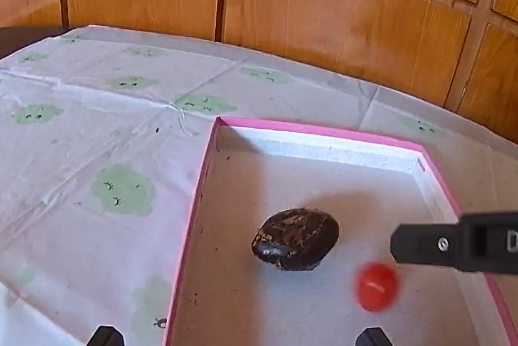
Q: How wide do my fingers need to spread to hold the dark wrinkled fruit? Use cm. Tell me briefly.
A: About 4.0 cm.
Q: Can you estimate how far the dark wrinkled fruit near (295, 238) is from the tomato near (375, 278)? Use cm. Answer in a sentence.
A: I'd say 5.0 cm.
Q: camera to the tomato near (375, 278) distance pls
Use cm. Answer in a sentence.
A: The tomato near (375, 278) sits about 19.9 cm away.
